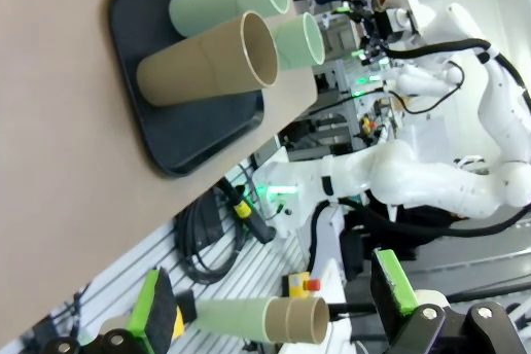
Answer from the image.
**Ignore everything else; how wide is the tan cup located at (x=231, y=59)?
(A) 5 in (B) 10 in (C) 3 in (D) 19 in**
C

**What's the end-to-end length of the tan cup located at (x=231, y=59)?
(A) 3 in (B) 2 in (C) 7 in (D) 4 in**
C

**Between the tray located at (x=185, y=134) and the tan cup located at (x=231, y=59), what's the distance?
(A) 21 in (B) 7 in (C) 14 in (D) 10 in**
B

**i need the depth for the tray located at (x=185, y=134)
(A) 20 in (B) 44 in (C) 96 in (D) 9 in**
A

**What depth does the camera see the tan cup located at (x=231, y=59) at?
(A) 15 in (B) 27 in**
A

